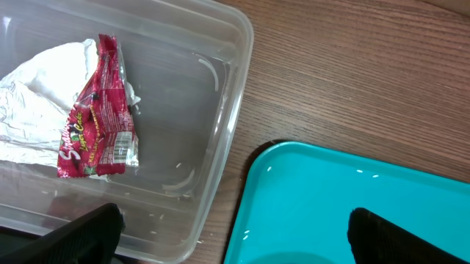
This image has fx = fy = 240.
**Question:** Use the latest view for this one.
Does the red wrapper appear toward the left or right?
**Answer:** left

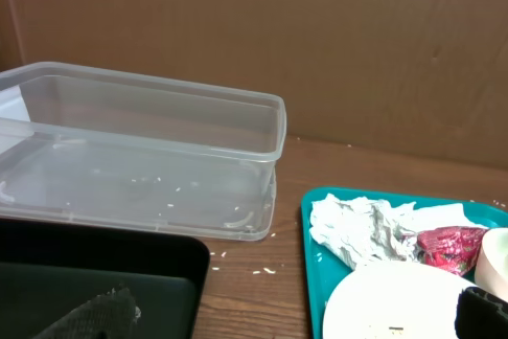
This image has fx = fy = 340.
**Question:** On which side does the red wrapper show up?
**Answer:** right

